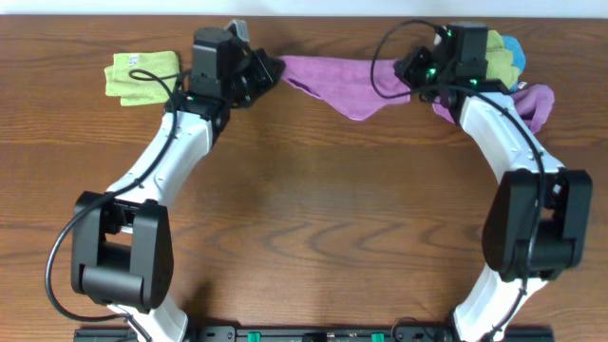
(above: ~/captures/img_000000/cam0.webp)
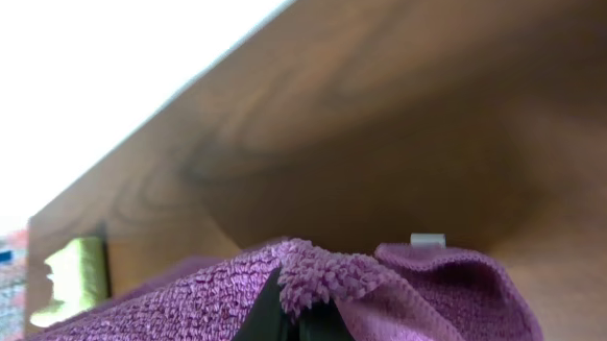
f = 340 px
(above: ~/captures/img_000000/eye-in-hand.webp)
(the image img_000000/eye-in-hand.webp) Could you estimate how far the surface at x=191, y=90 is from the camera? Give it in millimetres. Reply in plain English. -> The surface at x=191, y=90 sits 389 mm from the camera.
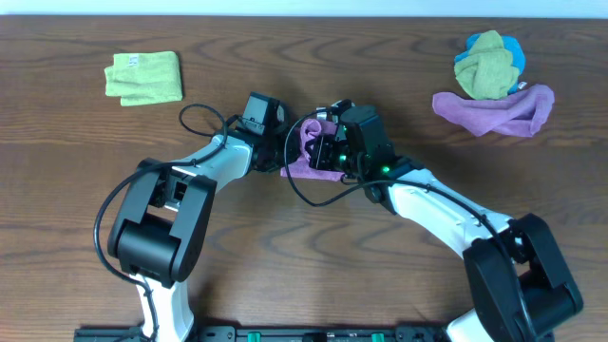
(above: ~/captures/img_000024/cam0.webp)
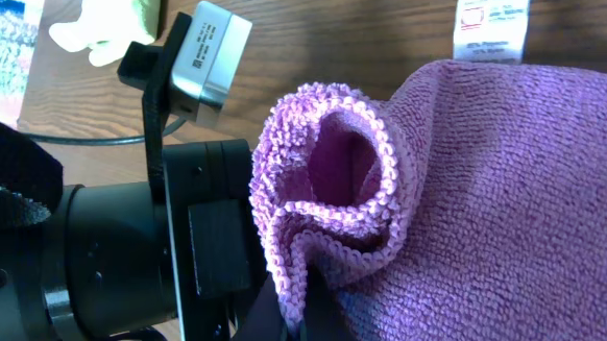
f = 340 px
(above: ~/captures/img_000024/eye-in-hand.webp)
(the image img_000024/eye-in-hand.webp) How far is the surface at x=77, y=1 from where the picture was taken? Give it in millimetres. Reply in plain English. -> Along the camera's viewing axis, the surface at x=77, y=1 is 522 mm out.
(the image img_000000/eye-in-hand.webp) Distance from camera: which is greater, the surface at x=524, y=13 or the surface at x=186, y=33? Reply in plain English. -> When the surface at x=524, y=13 and the surface at x=186, y=33 are compared by camera distance, the farther is the surface at x=186, y=33.
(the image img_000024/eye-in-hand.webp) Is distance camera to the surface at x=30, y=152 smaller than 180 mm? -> yes
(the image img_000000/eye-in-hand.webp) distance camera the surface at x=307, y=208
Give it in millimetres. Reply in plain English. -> The distance between the lens and the surface at x=307, y=208 is 264 mm.
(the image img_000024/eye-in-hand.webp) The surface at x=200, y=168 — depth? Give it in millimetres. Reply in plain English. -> The surface at x=200, y=168 lies at roughly 107 mm from the camera.
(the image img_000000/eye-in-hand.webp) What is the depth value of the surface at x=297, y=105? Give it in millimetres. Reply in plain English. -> The range from the camera to the surface at x=297, y=105 is 281 mm.
